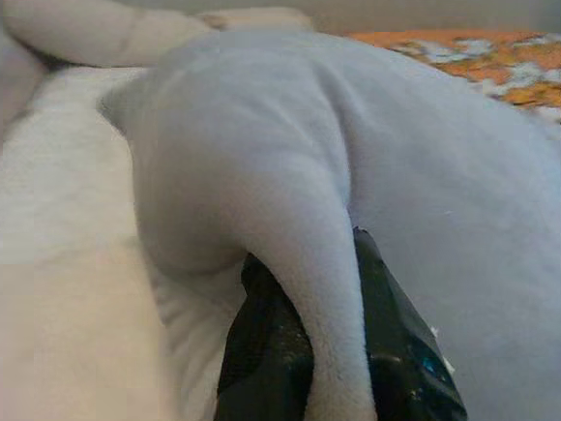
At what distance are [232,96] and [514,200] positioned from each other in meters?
0.093

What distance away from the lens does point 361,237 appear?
0.074 metres

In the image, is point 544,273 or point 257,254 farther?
point 544,273

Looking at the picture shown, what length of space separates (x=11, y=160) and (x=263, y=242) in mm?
666

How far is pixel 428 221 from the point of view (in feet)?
0.377

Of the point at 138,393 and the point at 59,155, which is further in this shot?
the point at 59,155

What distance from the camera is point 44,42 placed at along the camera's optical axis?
2.951ft

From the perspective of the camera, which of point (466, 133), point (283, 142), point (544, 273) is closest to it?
point (283, 142)

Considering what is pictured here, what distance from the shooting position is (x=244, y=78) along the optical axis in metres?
0.113

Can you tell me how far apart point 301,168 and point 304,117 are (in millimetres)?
29

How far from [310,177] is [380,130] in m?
0.055

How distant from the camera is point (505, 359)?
96mm

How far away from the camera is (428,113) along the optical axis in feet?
0.445

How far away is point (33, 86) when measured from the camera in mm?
856

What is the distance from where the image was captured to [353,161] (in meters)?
0.114

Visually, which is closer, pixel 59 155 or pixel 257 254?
pixel 257 254

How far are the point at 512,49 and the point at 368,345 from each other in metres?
1.403

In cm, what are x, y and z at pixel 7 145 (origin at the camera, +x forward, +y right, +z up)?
(63.6, -42.8, 10.1)

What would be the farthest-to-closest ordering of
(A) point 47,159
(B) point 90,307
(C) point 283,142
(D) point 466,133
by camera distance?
1. (A) point 47,159
2. (B) point 90,307
3. (D) point 466,133
4. (C) point 283,142

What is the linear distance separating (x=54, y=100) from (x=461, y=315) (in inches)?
35.26

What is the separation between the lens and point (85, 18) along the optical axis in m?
0.914

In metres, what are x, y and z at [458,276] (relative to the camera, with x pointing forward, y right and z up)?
(0.107, 0.048, -0.018)

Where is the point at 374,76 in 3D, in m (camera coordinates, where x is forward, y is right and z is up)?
(0.136, 0.032, 0.045)
